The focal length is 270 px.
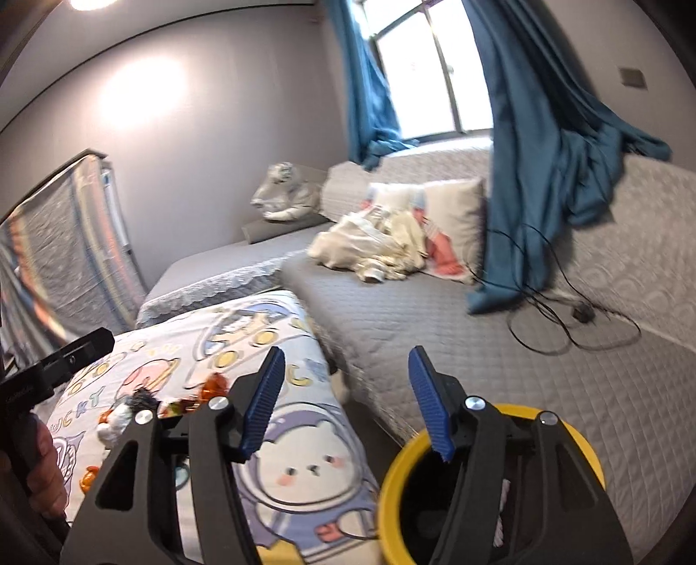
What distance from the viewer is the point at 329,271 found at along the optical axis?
1.14m

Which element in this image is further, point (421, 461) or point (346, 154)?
point (346, 154)

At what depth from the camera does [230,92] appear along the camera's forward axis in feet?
5.95

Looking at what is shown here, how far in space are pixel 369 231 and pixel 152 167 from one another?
2.09 metres

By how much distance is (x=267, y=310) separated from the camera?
0.61 m

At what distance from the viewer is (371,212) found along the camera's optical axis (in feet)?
3.75

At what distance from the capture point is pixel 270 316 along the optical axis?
0.59 meters

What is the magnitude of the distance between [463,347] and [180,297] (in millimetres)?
1427

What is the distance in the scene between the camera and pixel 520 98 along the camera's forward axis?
0.63 m

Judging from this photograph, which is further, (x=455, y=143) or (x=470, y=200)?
(x=455, y=143)

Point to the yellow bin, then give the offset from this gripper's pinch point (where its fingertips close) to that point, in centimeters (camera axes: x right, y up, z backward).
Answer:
[404,470], offset (6.1, -16.8, -10.5)

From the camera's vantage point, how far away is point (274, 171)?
197.3cm

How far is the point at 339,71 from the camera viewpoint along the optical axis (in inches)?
78.90

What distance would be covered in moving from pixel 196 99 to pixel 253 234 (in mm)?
1438

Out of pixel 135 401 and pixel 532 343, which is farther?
pixel 532 343

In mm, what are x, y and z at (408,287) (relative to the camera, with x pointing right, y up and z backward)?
(206, -16, -895)

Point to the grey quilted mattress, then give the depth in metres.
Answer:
(500,370), 0.465 metres

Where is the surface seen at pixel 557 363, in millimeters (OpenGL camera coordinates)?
(455, -174, -427)

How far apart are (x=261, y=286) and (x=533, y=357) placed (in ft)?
4.45

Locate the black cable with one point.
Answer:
[548, 317]
